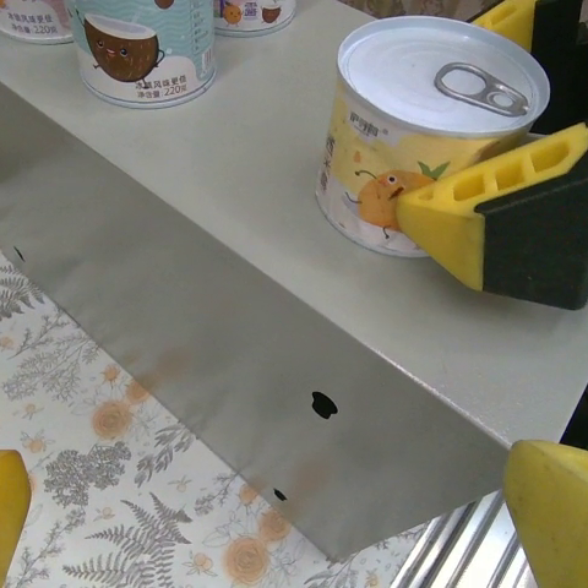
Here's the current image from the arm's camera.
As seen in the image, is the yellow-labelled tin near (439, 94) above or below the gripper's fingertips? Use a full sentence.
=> In the image, the yellow-labelled tin near (439, 94) is above the gripper's fingertips.
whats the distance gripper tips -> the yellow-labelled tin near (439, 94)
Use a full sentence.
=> The yellow-labelled tin near (439, 94) is located 0.138m from the end effector's fingertips.
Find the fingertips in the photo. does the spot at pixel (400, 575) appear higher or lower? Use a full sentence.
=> In the photo, the spot at pixel (400, 575) appears lower than the fingertips.
